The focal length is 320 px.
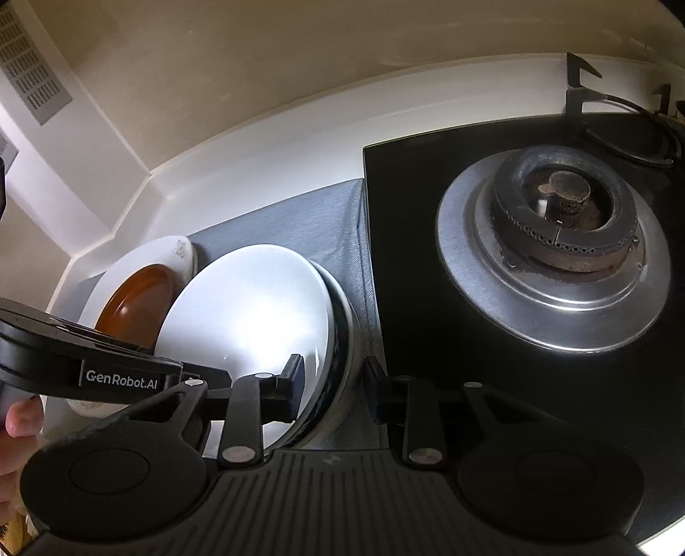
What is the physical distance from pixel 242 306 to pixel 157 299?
179mm

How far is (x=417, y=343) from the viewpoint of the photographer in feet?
0.625

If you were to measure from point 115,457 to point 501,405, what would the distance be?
0.094m

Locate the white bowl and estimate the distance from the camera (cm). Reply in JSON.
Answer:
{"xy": [253, 308], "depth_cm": 17.8}

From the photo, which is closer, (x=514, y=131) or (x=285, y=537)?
(x=285, y=537)

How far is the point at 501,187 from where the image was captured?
0.189 metres

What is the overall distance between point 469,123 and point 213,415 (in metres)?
0.365

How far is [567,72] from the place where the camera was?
26.7cm

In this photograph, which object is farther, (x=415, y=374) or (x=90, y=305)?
(x=90, y=305)

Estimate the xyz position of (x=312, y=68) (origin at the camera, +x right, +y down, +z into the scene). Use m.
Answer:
(-0.034, -0.278, 0.330)

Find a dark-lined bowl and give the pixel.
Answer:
(343, 342)

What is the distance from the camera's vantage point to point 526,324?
16.7 centimetres

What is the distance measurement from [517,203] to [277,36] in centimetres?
33.6

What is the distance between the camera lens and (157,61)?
293 millimetres

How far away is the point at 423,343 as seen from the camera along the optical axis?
18.9 cm

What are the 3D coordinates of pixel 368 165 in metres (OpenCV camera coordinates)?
(0.031, -0.128, 0.313)

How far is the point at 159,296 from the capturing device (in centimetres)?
29.5

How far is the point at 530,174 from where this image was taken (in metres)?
0.187

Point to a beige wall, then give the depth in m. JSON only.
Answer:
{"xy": [300, 64], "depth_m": 0.325}

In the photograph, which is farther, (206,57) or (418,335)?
(206,57)
